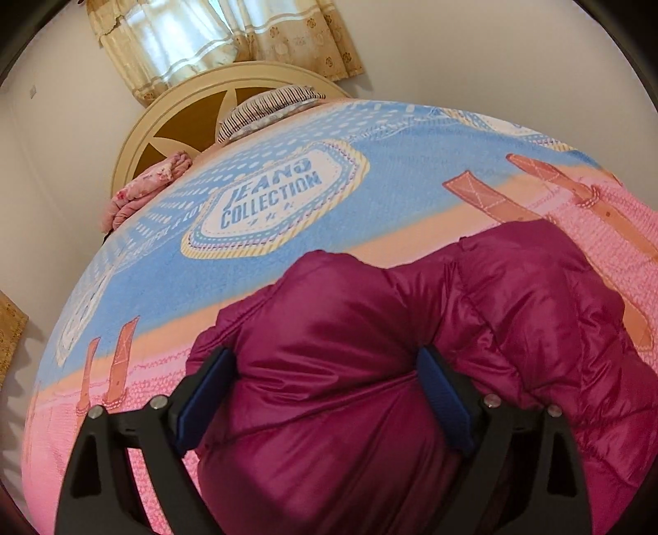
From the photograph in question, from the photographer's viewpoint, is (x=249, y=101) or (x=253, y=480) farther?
(x=249, y=101)

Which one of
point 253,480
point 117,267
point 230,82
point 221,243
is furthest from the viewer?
point 230,82

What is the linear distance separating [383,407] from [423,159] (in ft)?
1.078

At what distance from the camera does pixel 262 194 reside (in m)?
0.390

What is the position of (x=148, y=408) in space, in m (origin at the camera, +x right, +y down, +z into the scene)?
(-0.056, 0.042, 0.060)

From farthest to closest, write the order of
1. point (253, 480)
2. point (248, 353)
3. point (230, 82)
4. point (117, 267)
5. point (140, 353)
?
point (230, 82) > point (117, 267) > point (140, 353) > point (248, 353) > point (253, 480)

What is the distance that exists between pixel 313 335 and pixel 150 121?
1.781 metres

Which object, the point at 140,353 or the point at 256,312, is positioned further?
the point at 140,353

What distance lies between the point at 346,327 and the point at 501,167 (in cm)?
30.3

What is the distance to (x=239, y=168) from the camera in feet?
1.933

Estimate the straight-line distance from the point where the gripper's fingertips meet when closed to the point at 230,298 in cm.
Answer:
13.6

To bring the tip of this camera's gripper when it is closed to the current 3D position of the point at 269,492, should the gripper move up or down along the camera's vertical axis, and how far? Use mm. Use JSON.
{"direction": "down", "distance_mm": 39}

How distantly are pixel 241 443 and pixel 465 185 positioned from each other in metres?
0.298

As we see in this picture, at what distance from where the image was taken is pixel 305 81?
124.0 centimetres

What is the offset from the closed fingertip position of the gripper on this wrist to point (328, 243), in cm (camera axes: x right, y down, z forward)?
(0.9, -7.1, 11.5)

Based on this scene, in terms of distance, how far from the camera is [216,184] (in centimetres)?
56.5

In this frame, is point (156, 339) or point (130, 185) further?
point (130, 185)

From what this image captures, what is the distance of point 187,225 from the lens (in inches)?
17.03

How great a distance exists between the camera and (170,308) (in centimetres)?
26.0

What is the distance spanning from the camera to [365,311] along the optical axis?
97 millimetres

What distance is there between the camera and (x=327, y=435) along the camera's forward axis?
0.077 meters

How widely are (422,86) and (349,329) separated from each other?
6.962ft

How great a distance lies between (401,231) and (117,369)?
355 mm

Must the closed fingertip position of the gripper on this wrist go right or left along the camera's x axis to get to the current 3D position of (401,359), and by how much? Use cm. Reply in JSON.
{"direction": "right", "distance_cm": 3.5}

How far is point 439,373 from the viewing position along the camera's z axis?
8.2cm

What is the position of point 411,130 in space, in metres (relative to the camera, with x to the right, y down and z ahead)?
(0.176, -0.288, 0.403)

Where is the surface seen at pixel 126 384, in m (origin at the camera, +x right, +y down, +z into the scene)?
(-0.210, 0.113, 0.197)
